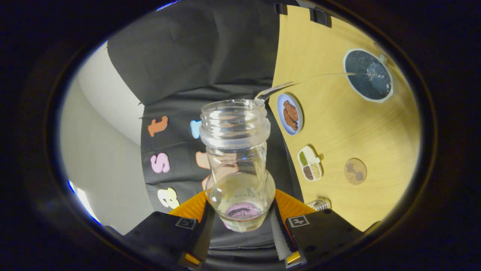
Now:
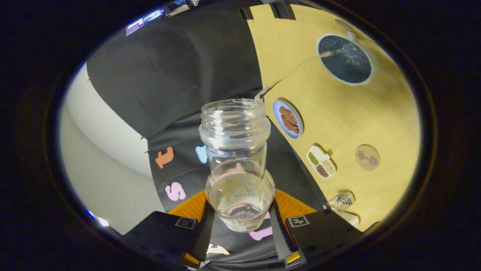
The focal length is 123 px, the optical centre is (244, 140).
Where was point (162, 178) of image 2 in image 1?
[150, 147]
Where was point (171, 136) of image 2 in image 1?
[169, 106]
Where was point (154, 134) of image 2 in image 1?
[153, 101]
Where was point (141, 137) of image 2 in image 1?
[139, 103]
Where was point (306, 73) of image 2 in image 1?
[323, 77]
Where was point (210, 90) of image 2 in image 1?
[219, 70]
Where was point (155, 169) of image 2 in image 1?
[145, 137]
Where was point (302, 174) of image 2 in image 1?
[287, 170]
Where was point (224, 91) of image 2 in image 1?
[233, 73]
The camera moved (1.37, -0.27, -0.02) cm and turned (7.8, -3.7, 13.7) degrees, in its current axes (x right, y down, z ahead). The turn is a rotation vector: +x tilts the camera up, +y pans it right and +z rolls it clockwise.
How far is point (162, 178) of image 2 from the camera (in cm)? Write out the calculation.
Same point in image 1: (150, 147)
Lens distortion: too large to triangulate
Depth ≈ 100.5 cm
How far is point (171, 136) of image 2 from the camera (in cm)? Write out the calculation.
Same point in image 1: (169, 106)
Lens distortion: too large to triangulate
Depth ≈ 119.7 cm
